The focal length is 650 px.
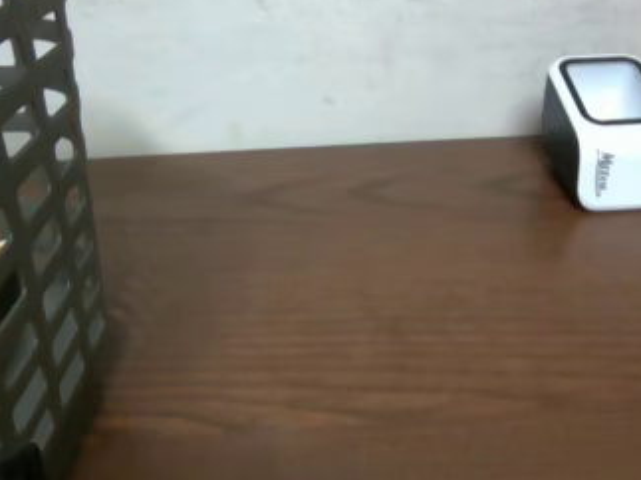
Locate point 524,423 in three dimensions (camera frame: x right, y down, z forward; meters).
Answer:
(0.101, 0.090, 0.311)

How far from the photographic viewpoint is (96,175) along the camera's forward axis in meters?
0.573

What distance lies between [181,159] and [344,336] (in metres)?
0.289

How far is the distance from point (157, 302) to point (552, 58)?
1.324 ft

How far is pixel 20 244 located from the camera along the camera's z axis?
235 millimetres

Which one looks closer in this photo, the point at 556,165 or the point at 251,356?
the point at 251,356

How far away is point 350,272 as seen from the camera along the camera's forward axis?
0.428 m

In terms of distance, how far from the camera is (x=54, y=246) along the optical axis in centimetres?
26.5

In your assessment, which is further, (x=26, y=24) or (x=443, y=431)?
(x=443, y=431)

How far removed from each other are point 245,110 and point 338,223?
16.5cm

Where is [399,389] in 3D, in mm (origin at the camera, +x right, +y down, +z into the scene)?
(42, 79, 335)

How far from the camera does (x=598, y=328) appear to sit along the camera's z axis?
0.368 metres

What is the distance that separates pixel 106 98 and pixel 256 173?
148 millimetres

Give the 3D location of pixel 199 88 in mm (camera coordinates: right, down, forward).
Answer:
(-105, -132, 572)

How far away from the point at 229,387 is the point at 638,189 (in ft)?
1.083

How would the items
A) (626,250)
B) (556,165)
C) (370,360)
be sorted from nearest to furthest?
(370,360) < (626,250) < (556,165)

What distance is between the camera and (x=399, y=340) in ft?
1.211

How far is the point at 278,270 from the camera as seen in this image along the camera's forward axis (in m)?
0.435

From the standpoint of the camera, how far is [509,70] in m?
0.574

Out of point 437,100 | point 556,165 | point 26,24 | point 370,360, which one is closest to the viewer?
point 26,24

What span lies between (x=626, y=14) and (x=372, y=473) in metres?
0.469

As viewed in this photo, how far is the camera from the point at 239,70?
565 millimetres

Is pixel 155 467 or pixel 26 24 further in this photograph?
pixel 155 467
